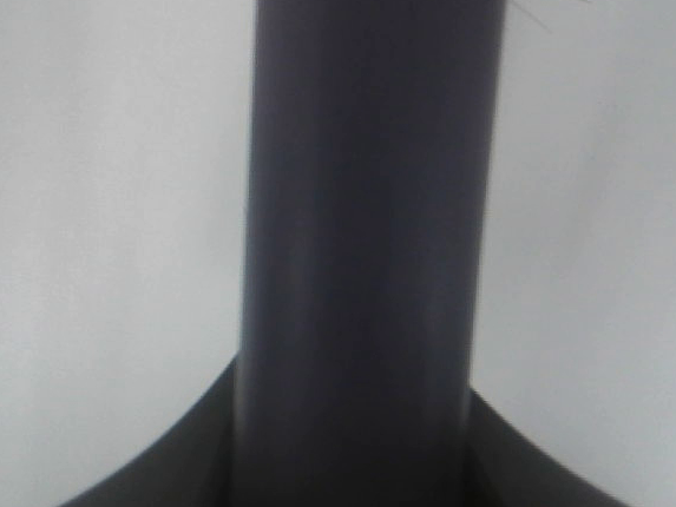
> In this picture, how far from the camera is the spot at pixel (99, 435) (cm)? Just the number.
27.8
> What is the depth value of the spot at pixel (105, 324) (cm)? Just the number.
26.5
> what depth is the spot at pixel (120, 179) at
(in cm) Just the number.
25.0
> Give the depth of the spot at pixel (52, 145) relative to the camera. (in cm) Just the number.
24.2
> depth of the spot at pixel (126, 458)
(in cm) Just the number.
28.4
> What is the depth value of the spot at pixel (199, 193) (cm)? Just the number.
25.7
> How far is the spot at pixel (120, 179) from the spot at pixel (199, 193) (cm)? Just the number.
3.3
